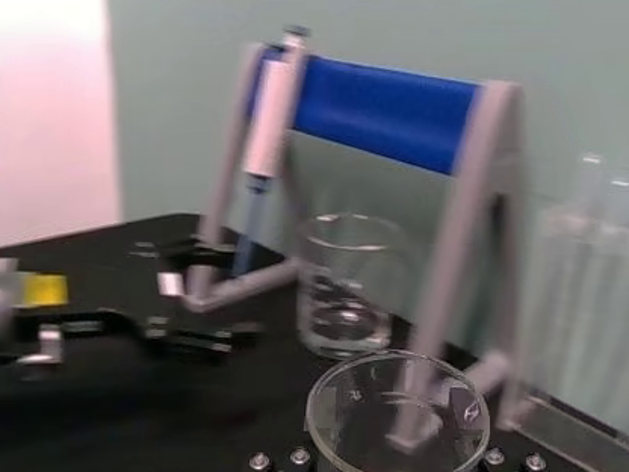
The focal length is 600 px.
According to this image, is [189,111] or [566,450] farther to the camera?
[189,111]

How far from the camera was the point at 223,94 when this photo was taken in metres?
0.826

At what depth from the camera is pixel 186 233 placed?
845 millimetres

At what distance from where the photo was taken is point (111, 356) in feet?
1.842

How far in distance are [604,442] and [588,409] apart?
0.042 metres

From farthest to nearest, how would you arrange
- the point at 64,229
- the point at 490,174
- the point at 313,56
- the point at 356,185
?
the point at 64,229 → the point at 356,185 → the point at 313,56 → the point at 490,174

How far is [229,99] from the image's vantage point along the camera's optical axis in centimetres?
81.6

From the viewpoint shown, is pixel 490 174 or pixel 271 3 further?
pixel 271 3

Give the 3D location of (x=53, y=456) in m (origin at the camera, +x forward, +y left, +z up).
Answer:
(0.445, 0.186, -0.158)

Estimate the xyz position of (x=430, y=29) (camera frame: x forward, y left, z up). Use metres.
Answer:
(0.544, -0.108, 0.193)

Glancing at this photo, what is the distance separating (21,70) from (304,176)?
0.554m

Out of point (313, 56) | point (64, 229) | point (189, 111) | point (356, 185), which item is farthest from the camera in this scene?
point (64, 229)

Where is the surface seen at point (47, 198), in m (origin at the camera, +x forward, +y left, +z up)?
(1.079, 0.464, 0.066)

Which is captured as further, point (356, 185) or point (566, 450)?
point (356, 185)

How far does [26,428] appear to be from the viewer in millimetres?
472

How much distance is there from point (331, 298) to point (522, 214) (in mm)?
192

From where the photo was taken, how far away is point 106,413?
0.489 metres

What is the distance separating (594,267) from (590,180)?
87 millimetres

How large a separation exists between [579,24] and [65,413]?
0.504 metres

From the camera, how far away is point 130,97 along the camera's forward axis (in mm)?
1040

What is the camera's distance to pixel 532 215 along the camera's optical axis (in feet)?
1.653

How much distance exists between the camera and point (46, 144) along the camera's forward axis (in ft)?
3.431

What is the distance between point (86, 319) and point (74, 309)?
0.40 inches
